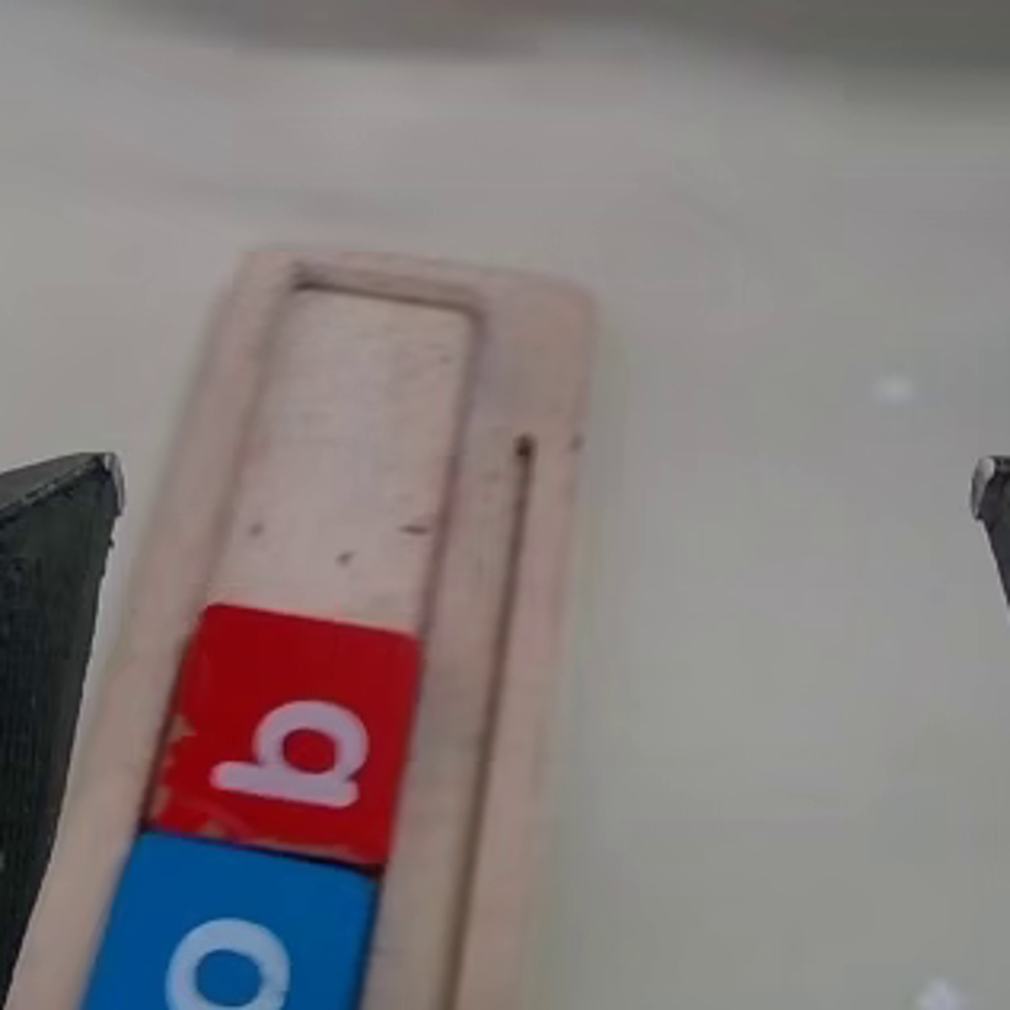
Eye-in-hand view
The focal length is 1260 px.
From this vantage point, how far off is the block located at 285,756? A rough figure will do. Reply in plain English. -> The block located at 285,756 is at a depth of 16 centimetres.
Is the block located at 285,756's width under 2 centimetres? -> no
